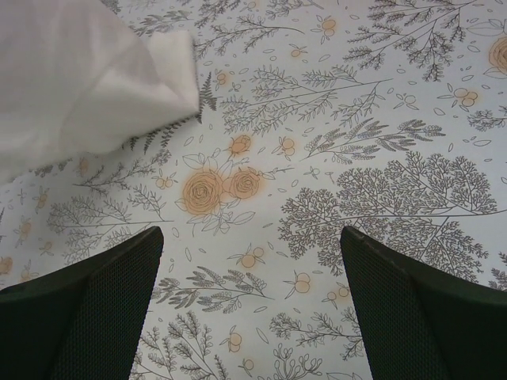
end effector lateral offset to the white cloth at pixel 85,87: Left: 13 centimetres
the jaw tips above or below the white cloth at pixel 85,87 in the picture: Below
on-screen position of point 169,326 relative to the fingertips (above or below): Below
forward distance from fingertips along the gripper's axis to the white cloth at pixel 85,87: 13 centimetres
